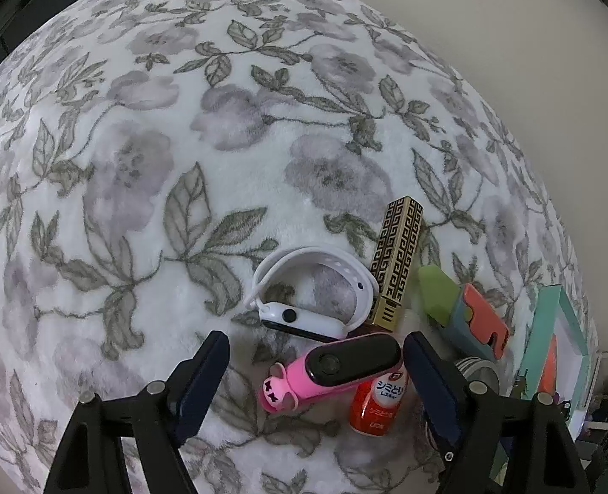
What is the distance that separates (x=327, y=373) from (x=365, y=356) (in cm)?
1.8

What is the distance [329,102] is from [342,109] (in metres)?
0.01

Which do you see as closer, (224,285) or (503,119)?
(224,285)

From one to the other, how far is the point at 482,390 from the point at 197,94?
220 millimetres

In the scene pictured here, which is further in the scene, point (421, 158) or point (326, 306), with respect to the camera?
point (421, 158)

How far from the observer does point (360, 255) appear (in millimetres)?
153

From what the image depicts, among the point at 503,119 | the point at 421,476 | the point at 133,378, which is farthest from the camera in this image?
the point at 503,119

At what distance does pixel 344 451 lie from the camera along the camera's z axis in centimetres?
12.2

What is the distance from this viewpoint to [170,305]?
0.12 meters

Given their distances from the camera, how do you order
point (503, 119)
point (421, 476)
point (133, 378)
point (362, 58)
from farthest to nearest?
1. point (503, 119)
2. point (362, 58)
3. point (421, 476)
4. point (133, 378)

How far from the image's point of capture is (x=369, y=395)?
12.0cm

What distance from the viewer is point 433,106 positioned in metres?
0.21

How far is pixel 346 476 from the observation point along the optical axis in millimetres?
117

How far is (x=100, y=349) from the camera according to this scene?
102mm

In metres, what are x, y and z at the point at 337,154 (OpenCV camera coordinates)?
(0.022, -0.061, 0.165)

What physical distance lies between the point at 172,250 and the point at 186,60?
0.511 ft

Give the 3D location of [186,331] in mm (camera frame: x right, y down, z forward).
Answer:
(-60, 42, 118)

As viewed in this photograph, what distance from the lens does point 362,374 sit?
91 mm

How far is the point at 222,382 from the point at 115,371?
0.06m

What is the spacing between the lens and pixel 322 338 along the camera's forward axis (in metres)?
0.11

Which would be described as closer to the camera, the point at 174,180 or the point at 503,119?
the point at 174,180

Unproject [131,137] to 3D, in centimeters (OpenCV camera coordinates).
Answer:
(-11.0, -7.2, 13.0)

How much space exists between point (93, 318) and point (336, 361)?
0.421 feet
